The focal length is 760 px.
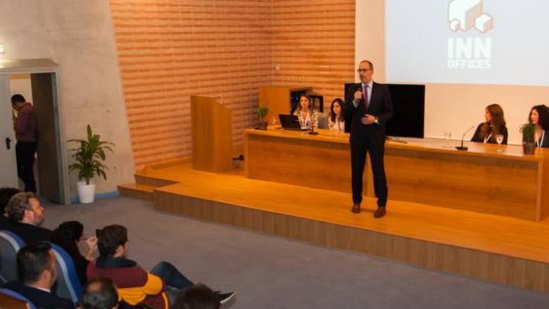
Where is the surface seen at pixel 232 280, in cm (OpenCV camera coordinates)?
(-38, 113, 683)

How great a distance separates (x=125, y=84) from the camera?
1059cm

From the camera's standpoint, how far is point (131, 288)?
4.76 metres

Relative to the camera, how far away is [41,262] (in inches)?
163

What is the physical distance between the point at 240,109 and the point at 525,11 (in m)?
4.85

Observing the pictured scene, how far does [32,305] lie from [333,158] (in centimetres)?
579

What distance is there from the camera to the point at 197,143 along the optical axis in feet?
35.4

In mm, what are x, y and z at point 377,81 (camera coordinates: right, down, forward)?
(1483, -1049, 10908)

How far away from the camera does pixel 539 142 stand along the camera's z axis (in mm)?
8352

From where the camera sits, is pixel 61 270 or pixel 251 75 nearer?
pixel 61 270

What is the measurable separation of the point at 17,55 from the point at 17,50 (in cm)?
6

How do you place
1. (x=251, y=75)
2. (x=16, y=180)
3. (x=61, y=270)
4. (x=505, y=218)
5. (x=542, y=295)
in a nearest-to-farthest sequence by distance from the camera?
(x=61, y=270), (x=542, y=295), (x=505, y=218), (x=16, y=180), (x=251, y=75)

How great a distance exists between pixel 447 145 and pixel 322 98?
3.79 metres

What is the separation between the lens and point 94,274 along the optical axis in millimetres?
4760

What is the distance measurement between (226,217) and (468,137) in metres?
3.68

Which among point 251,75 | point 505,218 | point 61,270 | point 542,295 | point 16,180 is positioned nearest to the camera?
point 61,270

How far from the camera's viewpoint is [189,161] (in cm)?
1155

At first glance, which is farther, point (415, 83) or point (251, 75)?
point (251, 75)

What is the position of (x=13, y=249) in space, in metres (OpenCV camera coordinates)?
(-1.75, 0.64, 5.05)

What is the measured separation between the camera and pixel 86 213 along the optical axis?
9537 mm

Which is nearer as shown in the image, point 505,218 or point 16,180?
point 505,218

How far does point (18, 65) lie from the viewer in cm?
921

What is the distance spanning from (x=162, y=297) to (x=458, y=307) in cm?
245
